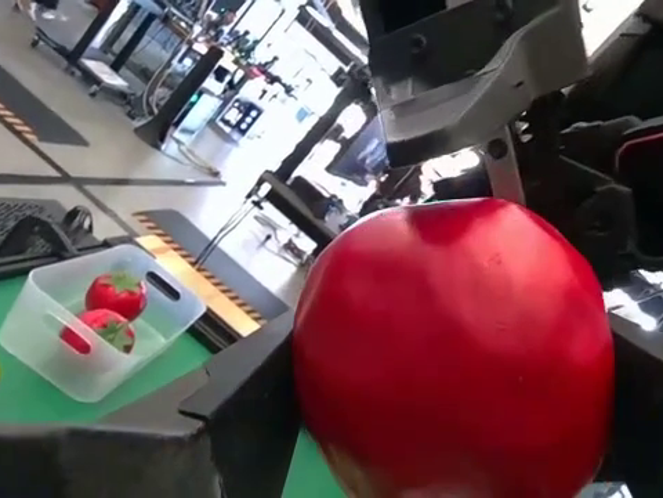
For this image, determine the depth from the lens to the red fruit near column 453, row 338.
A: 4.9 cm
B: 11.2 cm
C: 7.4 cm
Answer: C
